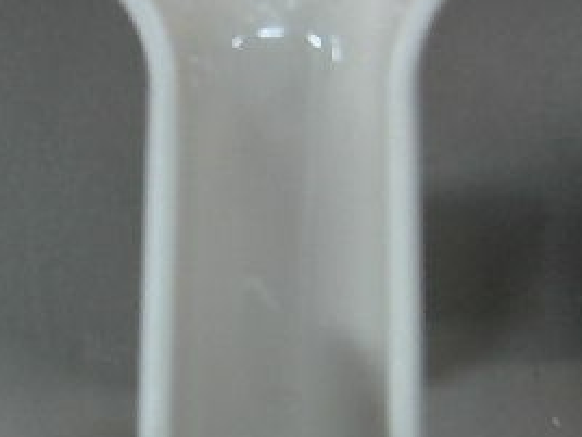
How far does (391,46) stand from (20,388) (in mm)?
107

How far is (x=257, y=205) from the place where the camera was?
0.471 feet

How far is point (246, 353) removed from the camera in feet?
0.454

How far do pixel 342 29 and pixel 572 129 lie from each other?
0.064 metres

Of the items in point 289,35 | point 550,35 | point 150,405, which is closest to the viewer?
point 150,405

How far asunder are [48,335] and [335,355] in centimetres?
8.4

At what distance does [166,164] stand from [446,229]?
0.242ft

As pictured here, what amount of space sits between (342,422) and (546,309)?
0.078m

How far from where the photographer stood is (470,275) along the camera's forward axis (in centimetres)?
20.0

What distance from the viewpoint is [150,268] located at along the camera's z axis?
139 mm

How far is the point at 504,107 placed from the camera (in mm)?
195

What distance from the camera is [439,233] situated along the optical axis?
199 mm

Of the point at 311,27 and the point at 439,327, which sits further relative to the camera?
the point at 439,327

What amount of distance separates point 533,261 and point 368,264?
6.8cm

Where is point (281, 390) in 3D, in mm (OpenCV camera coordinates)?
(-1, 23, 138)

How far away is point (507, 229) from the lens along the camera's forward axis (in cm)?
19.9

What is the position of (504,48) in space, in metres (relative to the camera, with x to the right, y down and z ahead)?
(0.039, -0.031, 0.193)

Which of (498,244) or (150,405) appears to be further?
(498,244)

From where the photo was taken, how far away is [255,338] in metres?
0.139

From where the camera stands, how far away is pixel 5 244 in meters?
0.199

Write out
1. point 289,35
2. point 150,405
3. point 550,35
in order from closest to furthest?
point 150,405, point 289,35, point 550,35

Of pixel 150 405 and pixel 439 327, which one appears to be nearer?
pixel 150 405

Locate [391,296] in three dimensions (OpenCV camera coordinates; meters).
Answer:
(0.014, 0.011, 0.141)
